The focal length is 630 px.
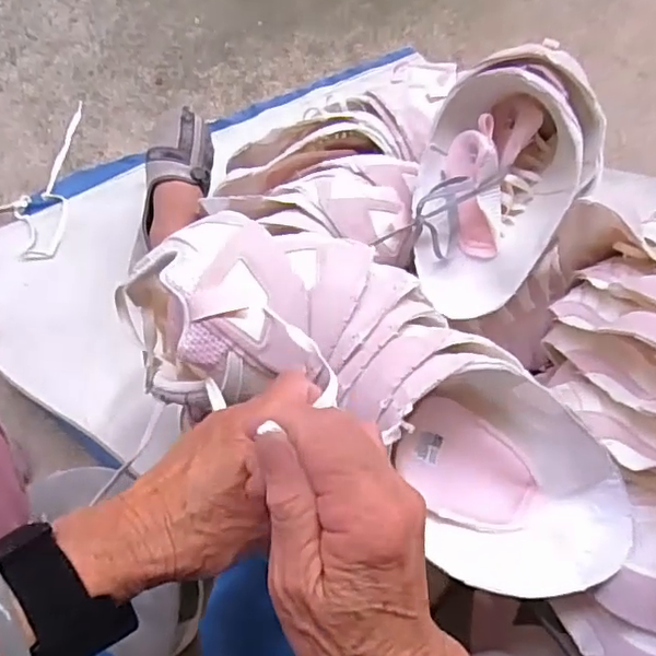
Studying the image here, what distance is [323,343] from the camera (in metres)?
0.42

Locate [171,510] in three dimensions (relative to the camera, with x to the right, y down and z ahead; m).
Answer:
(-0.068, 0.078, 0.276)

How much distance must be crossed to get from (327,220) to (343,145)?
0.562 ft

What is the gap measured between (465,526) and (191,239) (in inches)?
11.72

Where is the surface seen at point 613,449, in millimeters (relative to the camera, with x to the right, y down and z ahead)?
(229, 97, 512)

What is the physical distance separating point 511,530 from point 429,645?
0.28 metres

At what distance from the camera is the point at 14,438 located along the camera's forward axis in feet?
2.44

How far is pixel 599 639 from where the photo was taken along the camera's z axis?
502 mm

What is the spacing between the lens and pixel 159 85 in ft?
3.18

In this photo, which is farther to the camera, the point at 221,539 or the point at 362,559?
the point at 221,539

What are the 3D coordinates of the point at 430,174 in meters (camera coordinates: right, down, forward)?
(0.108, -0.162, 0.666)

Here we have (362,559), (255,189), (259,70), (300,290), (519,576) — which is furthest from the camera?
(259,70)

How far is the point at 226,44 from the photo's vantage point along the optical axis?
1003mm

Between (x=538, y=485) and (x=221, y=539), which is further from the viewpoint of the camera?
(x=538, y=485)

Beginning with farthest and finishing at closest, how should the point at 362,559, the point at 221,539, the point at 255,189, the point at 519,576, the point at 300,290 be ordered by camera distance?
1. the point at 255,189
2. the point at 519,576
3. the point at 300,290
4. the point at 221,539
5. the point at 362,559

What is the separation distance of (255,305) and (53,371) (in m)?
0.47

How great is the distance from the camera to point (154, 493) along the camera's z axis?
28.1 centimetres

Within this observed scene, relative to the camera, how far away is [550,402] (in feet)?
1.54

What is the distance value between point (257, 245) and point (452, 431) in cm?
21.1

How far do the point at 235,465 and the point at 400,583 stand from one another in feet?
0.30

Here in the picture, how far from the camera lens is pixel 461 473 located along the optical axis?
1.641ft

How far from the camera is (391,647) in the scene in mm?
238

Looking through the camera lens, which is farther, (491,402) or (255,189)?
(255,189)
